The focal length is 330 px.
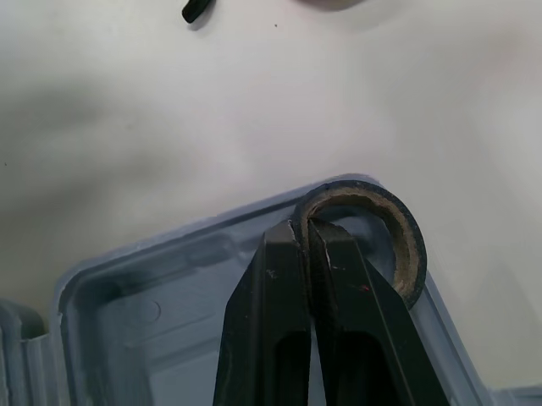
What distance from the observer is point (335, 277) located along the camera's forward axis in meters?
0.066

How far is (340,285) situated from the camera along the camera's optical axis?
64mm

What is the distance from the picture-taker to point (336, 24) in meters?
0.166

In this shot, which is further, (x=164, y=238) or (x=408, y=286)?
(x=164, y=238)

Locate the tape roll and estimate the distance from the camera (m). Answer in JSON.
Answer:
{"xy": [409, 246], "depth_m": 0.093}

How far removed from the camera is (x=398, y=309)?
6.4 cm

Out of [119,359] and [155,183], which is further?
[155,183]

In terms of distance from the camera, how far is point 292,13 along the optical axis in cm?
16.8

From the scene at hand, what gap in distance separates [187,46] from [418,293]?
0.487 ft

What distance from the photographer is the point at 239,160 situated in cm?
14.2

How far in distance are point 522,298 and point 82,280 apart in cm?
16.1

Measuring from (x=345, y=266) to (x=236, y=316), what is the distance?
2.4cm

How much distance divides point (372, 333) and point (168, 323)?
0.083m

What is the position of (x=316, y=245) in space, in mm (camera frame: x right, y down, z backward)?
(12, 11, -82)

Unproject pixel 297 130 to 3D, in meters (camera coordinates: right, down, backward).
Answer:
(0.013, -0.032, -0.146)

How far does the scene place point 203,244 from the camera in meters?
0.117

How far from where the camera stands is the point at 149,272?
0.118 metres

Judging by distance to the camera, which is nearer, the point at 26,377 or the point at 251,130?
the point at 26,377
